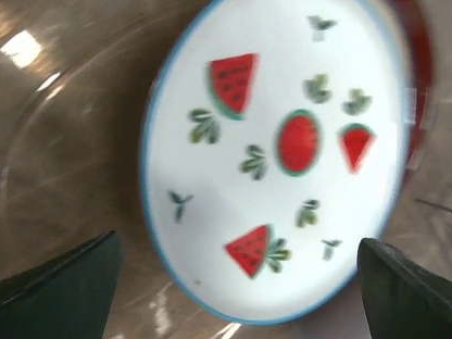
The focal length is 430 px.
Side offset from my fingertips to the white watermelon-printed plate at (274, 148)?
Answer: right: 16 mm
